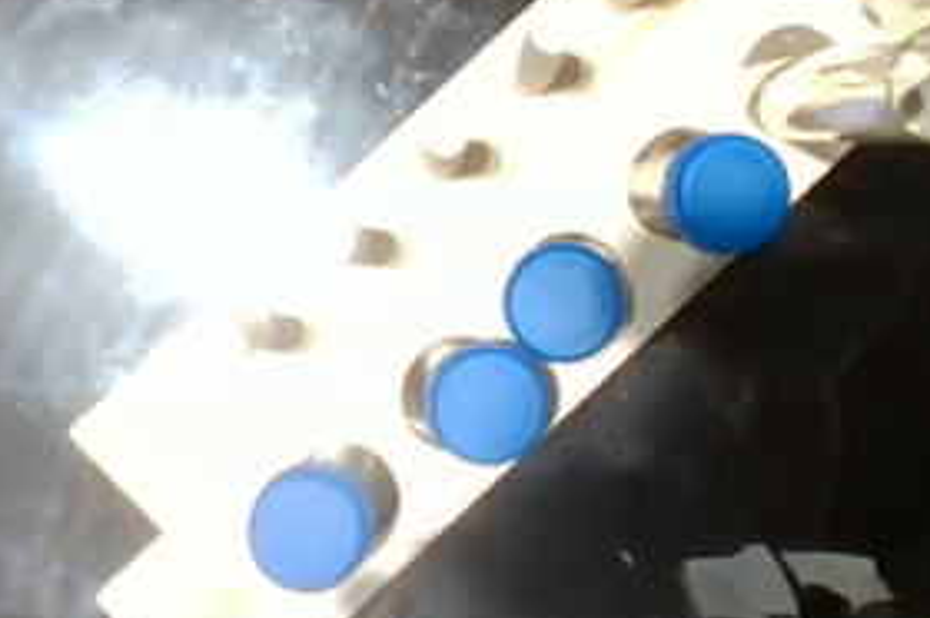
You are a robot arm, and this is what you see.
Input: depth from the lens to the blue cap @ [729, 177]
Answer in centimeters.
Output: 25
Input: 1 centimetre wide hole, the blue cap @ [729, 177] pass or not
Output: No
